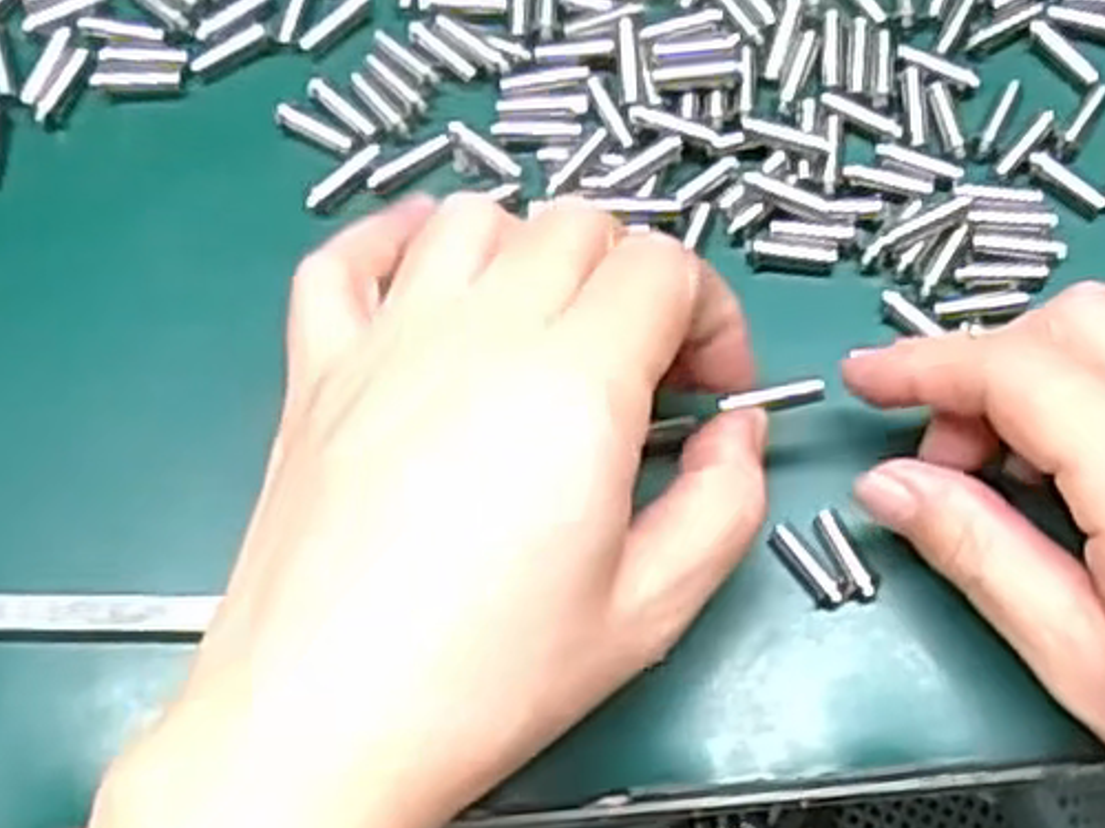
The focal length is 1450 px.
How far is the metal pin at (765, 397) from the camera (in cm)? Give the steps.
Endpoints: (718, 409), (826, 388)
Real span ≈ 2.2 cm
Span in pixels = √((826 − 718)² + (409 − 388)²) = 110 px
Depth = focal length × real span ÷ span in pixels = 1450 × 2.2 ÷ 110 = 29.0 cm
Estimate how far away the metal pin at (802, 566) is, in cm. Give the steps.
Endpoints: (774, 526), (838, 608)
Real span ≈ 2.3 cm
Span in pixels = √((838 − 774)² + (608 − 526)²) = 104 px
Depth = focal length × real span ÷ span in pixels = 1450 × 2.3 ÷ 104 = 32.1 cm
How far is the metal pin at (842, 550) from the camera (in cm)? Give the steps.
Endpoints: (821, 510), (868, 603)
Real span ≈ 2.3 cm
Span in pixels = √((868 − 821)² + (603 − 510)²) = 104 px
Depth = focal length × real span ÷ span in pixels = 1450 × 2.3 ÷ 104 = 32.1 cm
